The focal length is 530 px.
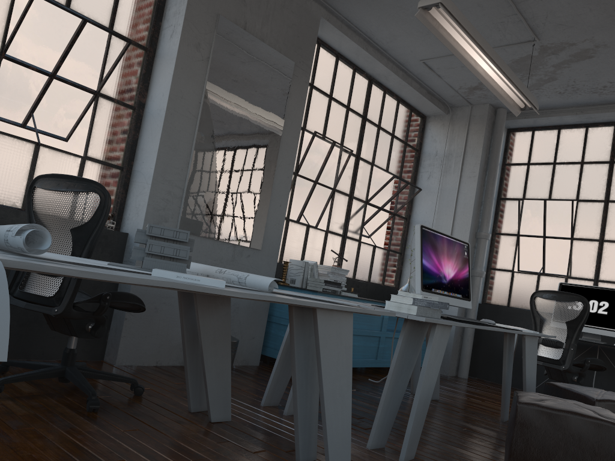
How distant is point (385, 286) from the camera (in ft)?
20.6

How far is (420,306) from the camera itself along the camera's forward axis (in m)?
2.77

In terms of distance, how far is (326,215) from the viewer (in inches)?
1460

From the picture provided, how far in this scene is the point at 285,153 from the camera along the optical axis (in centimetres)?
462

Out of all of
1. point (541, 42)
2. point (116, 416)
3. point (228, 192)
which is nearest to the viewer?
point (116, 416)

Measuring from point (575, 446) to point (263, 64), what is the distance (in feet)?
11.3

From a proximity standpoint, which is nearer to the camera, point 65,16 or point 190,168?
point 65,16

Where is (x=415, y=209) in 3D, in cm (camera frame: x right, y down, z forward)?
(137, -45, 678)

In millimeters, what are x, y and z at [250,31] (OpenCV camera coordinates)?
(-454, -1694, 4216)

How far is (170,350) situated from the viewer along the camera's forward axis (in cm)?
389

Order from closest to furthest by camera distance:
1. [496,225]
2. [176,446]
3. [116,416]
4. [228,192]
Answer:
[176,446]
[116,416]
[228,192]
[496,225]

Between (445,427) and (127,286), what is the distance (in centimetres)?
232

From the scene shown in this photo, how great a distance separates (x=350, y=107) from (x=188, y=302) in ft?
12.2

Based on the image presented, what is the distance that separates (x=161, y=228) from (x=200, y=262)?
6.51 ft

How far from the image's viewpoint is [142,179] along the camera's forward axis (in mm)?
3760

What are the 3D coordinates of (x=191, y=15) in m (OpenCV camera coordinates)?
(-0.83, -1.64, 3.80)

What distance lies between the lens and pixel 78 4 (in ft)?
11.5

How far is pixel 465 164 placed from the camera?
6.44 m

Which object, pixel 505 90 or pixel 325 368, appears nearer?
pixel 325 368

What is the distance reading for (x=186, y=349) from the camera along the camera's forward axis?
2.69 metres

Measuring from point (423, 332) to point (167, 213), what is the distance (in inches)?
77.8

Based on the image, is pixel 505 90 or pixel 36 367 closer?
pixel 36 367

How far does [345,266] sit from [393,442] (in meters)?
3.17
